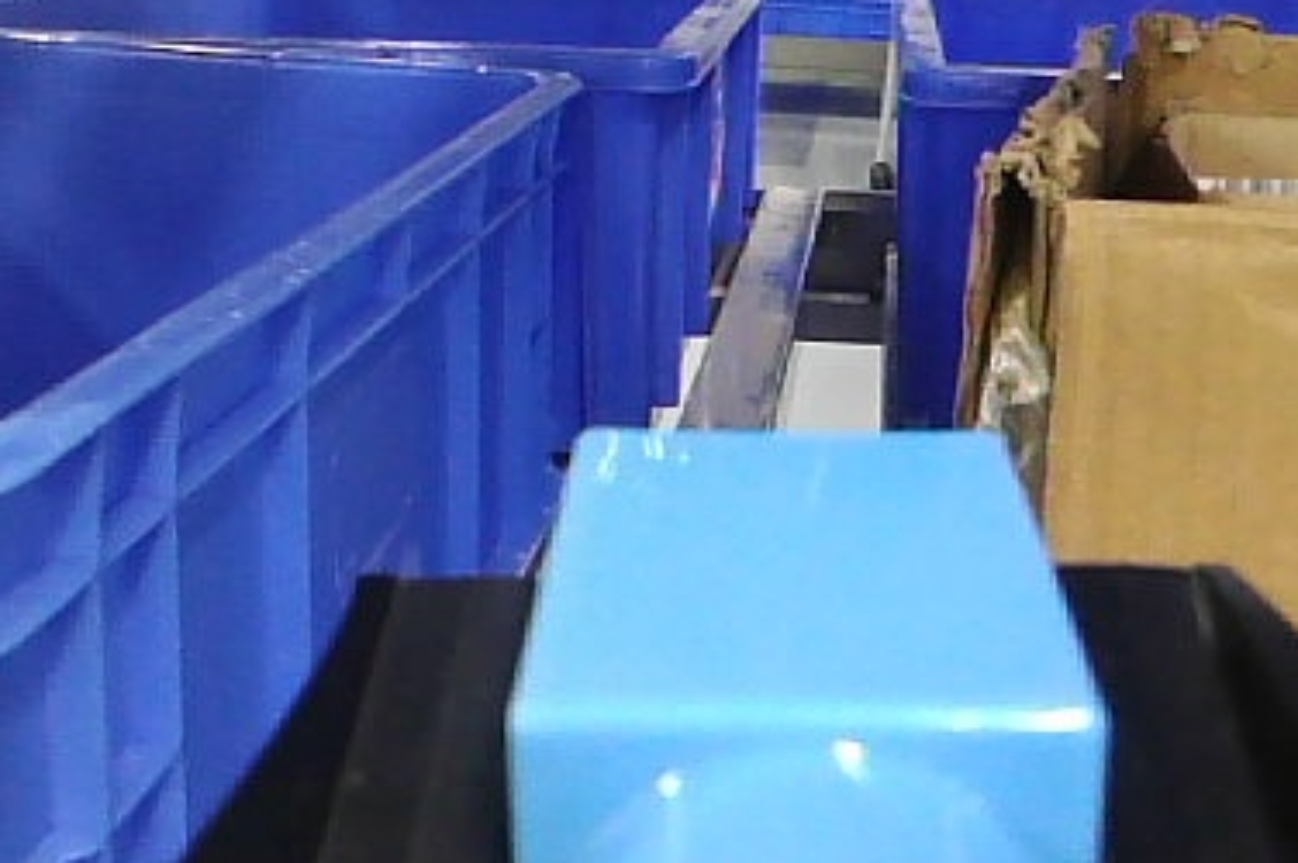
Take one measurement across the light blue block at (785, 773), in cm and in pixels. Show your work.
True size ~ 2.9 cm
Edges: (509, 773), (1102, 773)
Size in pixels = 1102 - 509 = 593 px
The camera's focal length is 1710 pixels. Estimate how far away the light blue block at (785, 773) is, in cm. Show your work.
Distance = focal length * true size / size in pixels = 1710 * 2.9 / 593 = 8.4 cm
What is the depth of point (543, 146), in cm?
56.4
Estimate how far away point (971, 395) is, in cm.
36.5
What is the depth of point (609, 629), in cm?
8.9
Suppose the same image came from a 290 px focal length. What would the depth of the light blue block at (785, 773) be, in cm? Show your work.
Distance = focal length * true size / size in pixels = 290 * 2.9 / 593 = 1.4 cm
